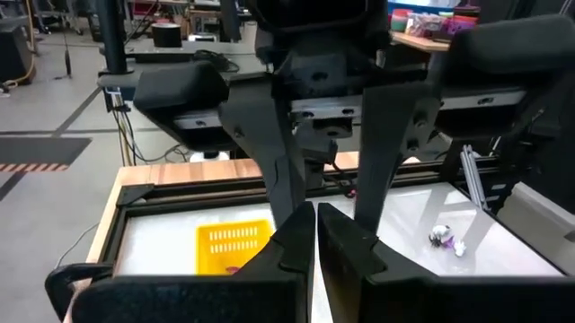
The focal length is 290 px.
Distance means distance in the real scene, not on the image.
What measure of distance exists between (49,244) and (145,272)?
1480 mm

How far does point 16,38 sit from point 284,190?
4501mm

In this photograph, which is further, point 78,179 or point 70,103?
point 70,103

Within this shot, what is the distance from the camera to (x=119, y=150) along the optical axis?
2.31 meters

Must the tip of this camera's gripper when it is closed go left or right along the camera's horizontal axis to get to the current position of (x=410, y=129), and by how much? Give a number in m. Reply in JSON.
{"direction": "right", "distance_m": 0.042}

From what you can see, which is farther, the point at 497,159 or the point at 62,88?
the point at 62,88

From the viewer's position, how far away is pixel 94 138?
2443 millimetres

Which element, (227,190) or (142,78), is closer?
(142,78)

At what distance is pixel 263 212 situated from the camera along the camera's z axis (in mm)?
574

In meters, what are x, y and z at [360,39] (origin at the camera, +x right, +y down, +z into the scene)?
(0.031, -0.055, 0.126)

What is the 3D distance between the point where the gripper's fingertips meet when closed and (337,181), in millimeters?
554

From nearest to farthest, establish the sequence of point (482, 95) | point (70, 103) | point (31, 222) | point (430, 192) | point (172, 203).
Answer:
point (482, 95)
point (172, 203)
point (430, 192)
point (31, 222)
point (70, 103)

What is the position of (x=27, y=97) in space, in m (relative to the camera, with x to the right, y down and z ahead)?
(-2.755, -0.707, 3.017)

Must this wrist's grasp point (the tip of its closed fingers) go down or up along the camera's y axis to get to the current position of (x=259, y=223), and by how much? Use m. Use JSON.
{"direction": "down", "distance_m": 0.077}

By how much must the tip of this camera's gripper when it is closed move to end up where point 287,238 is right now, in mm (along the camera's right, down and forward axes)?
(-11, 0, -35)

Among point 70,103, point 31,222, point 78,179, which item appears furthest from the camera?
point 70,103

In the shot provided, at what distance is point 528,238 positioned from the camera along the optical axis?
27.14 inches

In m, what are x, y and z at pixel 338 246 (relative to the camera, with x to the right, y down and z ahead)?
(0.012, 0.021, 0.075)

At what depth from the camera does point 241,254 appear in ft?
1.56

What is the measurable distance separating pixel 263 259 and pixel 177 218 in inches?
20.56

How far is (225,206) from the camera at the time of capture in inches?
22.69

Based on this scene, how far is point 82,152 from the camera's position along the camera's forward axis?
224.8 cm

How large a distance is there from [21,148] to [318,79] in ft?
9.61

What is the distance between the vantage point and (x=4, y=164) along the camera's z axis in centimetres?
201.9

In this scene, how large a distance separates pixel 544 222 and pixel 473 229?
0.33 meters

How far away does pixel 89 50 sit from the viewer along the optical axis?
4719mm

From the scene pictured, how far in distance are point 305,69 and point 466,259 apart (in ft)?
1.72
